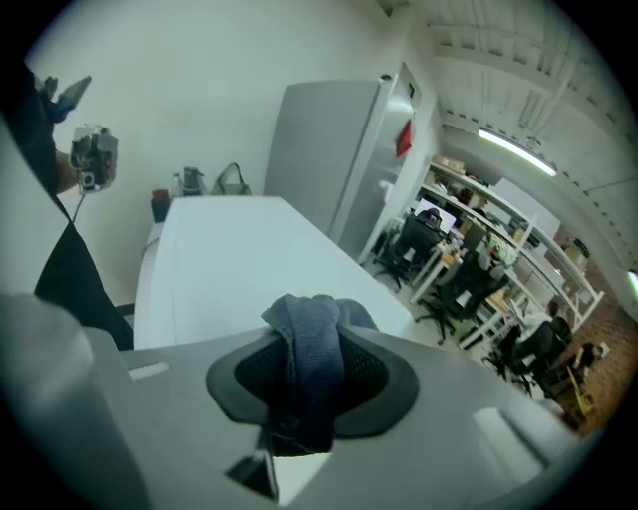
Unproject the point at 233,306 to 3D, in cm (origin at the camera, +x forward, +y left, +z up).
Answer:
(13.0, 8.1, -5.1)

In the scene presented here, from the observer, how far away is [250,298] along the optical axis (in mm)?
143

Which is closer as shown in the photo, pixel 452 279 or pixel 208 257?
pixel 208 257

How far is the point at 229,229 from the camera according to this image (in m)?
0.234

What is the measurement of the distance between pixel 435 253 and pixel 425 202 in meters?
0.794

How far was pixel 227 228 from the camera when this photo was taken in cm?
23.5

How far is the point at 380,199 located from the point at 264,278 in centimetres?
70.8

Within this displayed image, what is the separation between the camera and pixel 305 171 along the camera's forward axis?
584mm

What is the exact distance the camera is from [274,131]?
27.37 inches

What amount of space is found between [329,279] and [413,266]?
5.986ft

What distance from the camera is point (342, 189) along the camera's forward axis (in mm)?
495

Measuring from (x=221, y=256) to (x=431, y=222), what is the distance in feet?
5.997

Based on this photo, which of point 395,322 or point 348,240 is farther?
point 348,240

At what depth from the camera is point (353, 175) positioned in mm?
447

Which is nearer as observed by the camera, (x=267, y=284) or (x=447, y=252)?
(x=267, y=284)

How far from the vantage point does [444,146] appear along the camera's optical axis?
6.757 ft

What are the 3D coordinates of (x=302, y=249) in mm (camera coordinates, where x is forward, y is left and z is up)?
(248, 26, 6)
